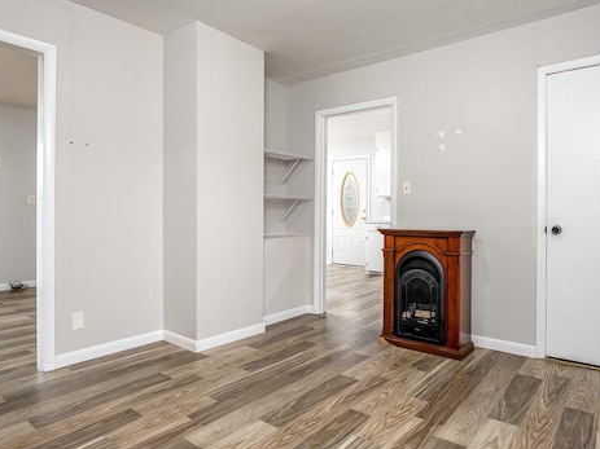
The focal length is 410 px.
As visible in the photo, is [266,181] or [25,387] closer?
[25,387]

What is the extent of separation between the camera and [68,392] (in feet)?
8.40

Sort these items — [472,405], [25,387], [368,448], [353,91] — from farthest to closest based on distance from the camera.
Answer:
[353,91]
[25,387]
[472,405]
[368,448]

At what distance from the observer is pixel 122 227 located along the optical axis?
10.7ft

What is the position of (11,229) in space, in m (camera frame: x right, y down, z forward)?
(-3.98, 0.06, 6.17)

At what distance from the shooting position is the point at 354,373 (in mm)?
2677

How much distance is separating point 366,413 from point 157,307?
6.75 feet

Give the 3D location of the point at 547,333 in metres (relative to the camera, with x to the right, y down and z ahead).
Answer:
(1.78, 0.78, 2.78)

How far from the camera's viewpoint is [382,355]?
300 centimetres

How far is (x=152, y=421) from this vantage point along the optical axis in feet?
7.11

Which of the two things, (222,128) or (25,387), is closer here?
(25,387)

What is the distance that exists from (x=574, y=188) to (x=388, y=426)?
2.02m

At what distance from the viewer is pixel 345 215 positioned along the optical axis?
8225 millimetres

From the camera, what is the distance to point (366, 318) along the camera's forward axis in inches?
160

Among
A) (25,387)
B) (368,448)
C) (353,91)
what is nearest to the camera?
(368,448)

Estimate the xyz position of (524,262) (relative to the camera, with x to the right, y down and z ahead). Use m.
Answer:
(1.66, 0.28, 2.87)

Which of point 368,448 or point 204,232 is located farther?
point 204,232

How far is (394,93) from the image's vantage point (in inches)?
142

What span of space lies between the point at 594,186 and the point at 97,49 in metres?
3.62

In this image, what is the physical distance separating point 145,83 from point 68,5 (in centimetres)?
67

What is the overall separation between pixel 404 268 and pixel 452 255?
1.43 feet

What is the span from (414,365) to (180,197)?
2156mm

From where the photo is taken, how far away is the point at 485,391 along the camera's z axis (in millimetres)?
2324
